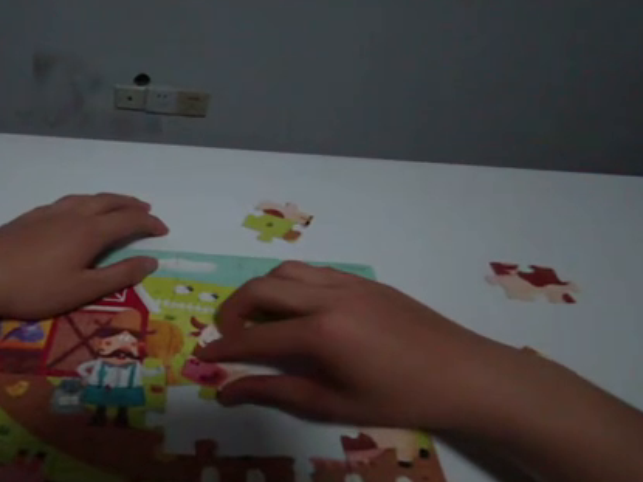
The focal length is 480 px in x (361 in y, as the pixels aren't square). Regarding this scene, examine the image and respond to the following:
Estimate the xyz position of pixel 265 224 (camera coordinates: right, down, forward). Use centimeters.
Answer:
(-4.8, -1.9, 40.5)

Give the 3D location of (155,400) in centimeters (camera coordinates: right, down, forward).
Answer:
(-9.4, 12.1, 25.7)

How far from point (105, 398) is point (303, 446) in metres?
0.116

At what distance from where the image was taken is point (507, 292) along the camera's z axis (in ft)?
1.389

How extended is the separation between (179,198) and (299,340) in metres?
0.221

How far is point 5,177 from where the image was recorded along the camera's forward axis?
345mm

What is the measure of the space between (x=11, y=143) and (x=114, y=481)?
1.237 feet

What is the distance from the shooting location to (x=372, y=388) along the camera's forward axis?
24.2 centimetres

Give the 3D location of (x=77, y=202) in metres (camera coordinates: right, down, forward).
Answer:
(-0.175, -0.039, 0.318)

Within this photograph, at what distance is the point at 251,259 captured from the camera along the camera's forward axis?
1.214ft

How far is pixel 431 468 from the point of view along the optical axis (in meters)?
0.283

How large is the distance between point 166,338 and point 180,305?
0.110ft

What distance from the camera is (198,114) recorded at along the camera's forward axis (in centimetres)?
128.8

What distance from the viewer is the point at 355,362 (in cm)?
24.0

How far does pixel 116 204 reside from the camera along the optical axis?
325 millimetres

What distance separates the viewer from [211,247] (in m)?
0.367
